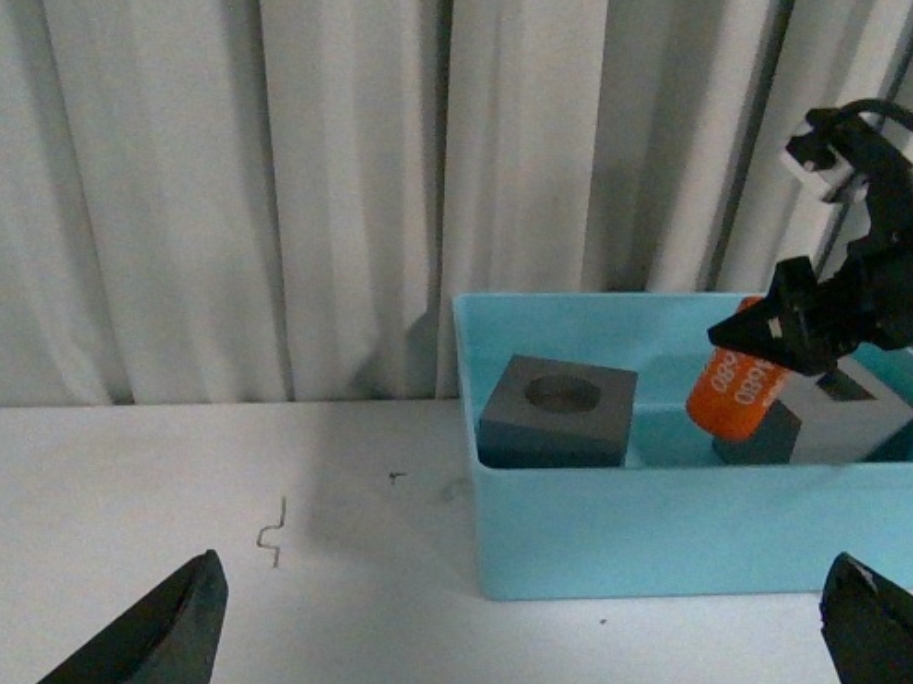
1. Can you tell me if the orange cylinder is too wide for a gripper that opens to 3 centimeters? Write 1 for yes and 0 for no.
1
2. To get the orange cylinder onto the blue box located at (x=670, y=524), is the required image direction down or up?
down
